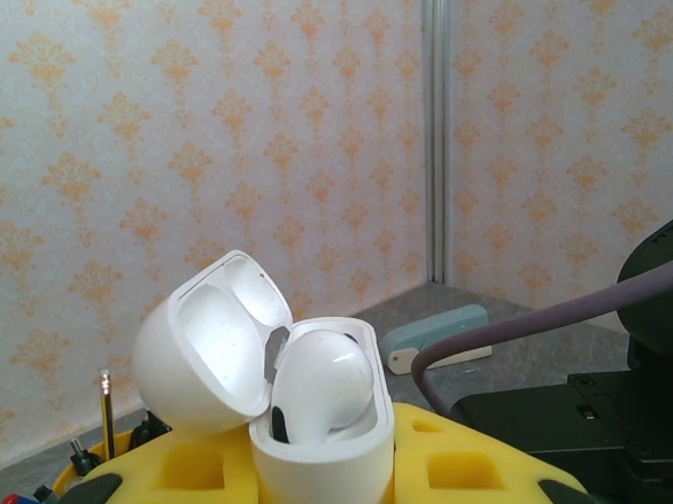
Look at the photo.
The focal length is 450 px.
Question: Distance, the white case at 323,455 to the spot at pixel 68,67?
Answer: Straight line: 55.9 centimeters.

Question: More than 3 centimeters between the camera and the seated earbud at 323,380?
Answer: yep

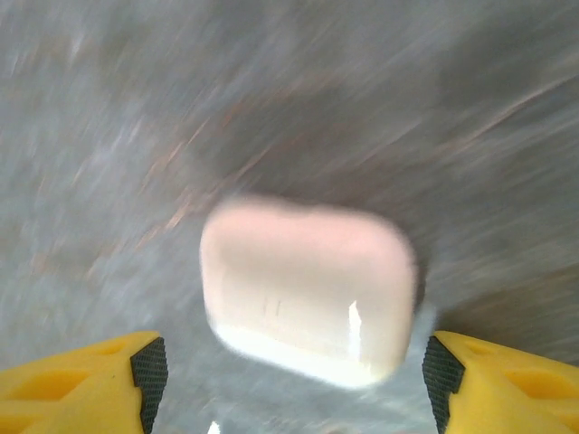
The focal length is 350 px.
Question: Distance, the pale pink-white charging case at 308,295 to the spot at pixel 24,56?
Answer: Straight line: 14.5 centimeters.

Question: More than 5 centimeters between the camera and the spot at pixel 352,307?
Answer: yep

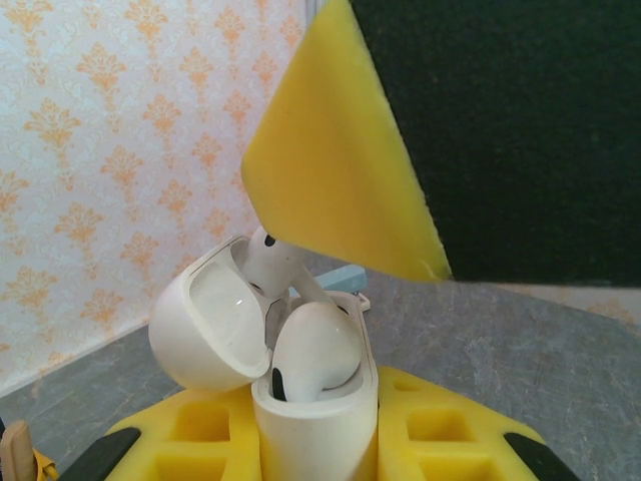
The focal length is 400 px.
Question: Distance, the spot at pixel 181,22 to the spot at pixel 280,463?
Answer: Straight line: 63.5 centimeters.

Question: More than 2.6 centimeters between the camera and the charging case at 315,426?
Answer: yep

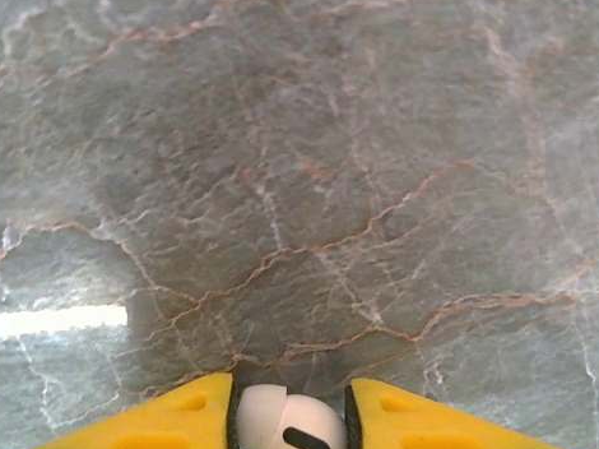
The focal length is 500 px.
Question: Distance, the spot at pixel 66,58 to the spot at pixel 163,152?
Answer: Straight line: 1.9 centimeters.

Question: More than 4 centimeters between the camera and the white earbud at 291,435?
Answer: yep

